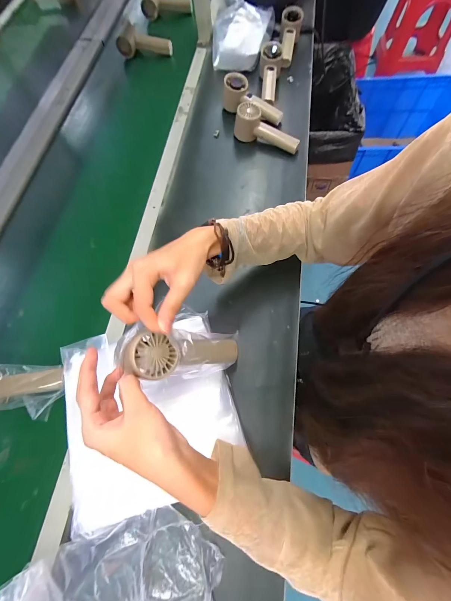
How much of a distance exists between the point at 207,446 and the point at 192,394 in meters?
0.072

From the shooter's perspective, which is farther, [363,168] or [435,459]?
[363,168]

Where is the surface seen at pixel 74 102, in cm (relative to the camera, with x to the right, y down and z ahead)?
(-40.4, -53.0, 68.6)

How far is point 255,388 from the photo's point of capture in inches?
16.69

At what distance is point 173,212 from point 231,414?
39.3cm

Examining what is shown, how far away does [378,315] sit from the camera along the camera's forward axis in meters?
0.261

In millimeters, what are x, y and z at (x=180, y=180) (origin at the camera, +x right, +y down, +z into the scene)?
(-91, -245, 525)

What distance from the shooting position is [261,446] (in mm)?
382

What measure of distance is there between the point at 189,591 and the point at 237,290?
0.450 m

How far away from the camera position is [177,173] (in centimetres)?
52.7

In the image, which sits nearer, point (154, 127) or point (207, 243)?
point (207, 243)

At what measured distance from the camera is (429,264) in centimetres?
19.4

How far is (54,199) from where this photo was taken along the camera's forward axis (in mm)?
700

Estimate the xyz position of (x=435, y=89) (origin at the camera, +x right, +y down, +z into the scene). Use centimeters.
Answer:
(101.9, -102.5, 124.0)

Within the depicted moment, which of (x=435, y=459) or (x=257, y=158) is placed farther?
(x=257, y=158)

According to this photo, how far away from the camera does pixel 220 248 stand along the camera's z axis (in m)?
0.323

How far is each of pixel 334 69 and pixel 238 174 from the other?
0.751 meters

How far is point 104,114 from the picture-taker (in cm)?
69.7

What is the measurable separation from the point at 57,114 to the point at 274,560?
3.229 ft

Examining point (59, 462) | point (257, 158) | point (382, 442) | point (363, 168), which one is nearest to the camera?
point (382, 442)

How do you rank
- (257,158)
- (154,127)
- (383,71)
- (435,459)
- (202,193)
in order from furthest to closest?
(383,71)
(154,127)
(257,158)
(202,193)
(435,459)

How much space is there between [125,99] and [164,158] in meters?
0.288

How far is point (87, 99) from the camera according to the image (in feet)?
2.263
